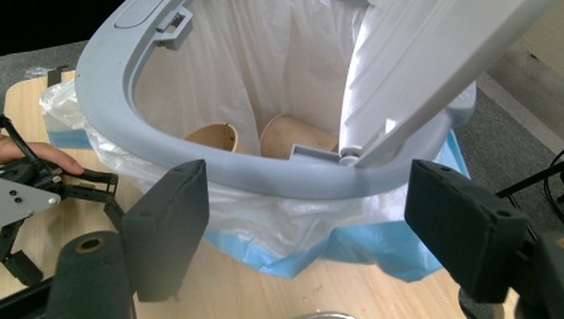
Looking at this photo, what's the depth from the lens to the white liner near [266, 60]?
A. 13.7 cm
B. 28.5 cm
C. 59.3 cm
B. 28.5 cm
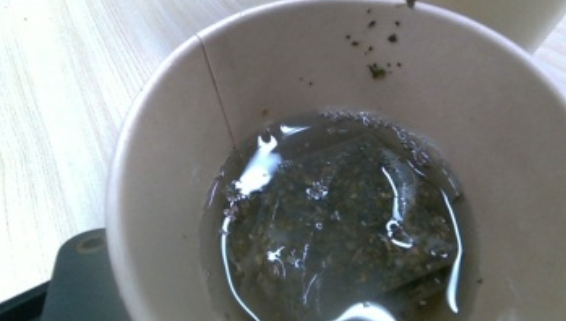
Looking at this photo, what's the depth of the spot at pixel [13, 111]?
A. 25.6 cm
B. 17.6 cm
B. 17.6 cm
